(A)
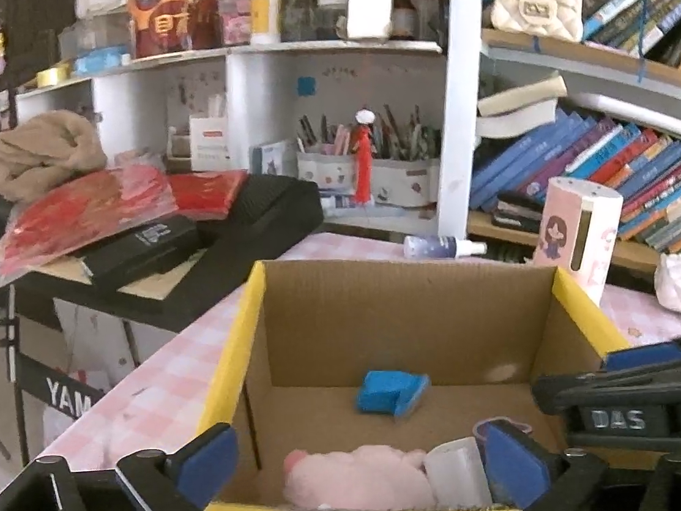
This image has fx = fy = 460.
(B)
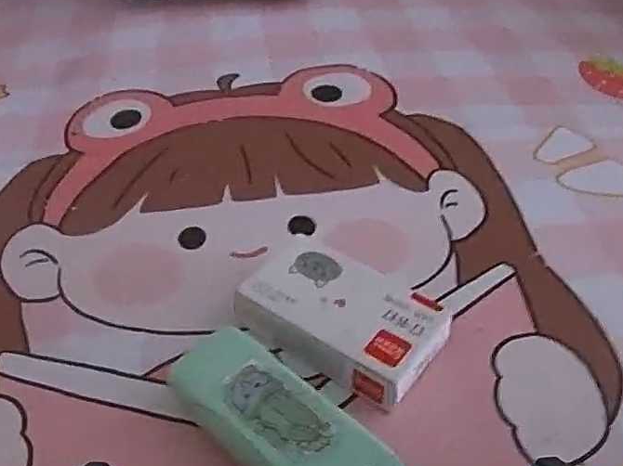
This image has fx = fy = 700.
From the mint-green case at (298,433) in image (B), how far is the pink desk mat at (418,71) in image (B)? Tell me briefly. It comes to 21.0 centimetres.
